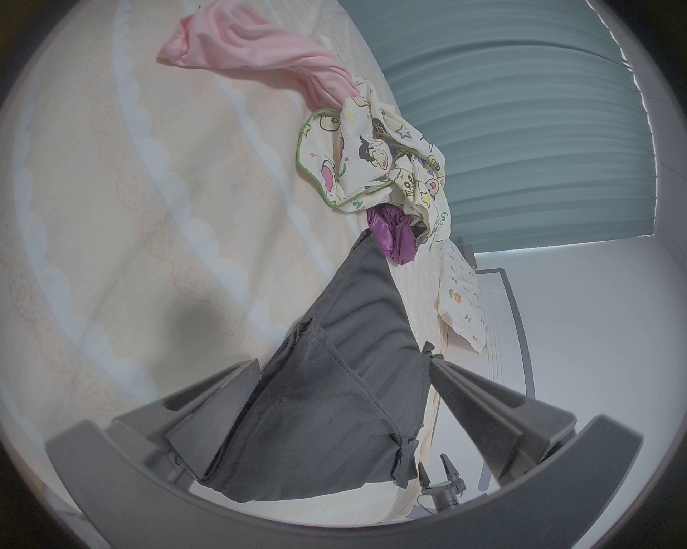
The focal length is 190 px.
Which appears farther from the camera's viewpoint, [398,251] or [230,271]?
[398,251]

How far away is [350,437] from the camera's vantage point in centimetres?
17.1

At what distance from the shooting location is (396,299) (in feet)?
0.954

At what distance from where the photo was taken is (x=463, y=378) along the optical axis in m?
0.066

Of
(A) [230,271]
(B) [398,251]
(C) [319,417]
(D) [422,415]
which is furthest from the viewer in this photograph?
(D) [422,415]

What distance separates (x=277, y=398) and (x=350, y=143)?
9.58 inches

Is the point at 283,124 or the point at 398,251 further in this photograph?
the point at 398,251

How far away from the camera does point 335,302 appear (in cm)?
17.7

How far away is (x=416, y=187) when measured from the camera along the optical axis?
0.687 feet

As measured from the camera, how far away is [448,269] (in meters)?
0.863

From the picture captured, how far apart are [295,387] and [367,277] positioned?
147 mm

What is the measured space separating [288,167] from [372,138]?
14.5 cm

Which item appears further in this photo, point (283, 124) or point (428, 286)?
point (428, 286)

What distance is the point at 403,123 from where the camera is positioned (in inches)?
8.43

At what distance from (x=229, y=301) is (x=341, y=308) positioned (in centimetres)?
10.6

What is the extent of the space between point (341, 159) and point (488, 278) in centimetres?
138.5

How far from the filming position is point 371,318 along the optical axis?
0.759 feet

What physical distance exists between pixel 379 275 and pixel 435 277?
0.611m

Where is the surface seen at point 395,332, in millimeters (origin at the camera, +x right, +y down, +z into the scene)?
(87, 95, 295)

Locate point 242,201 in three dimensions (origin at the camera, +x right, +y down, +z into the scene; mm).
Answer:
(-67, -49, 110)

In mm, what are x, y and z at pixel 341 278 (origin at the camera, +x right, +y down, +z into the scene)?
(-2, 3, 187)

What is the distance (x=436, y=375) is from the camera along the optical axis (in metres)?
0.083

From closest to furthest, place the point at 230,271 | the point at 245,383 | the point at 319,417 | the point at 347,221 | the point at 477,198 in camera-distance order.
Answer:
1. the point at 245,383
2. the point at 230,271
3. the point at 319,417
4. the point at 347,221
5. the point at 477,198
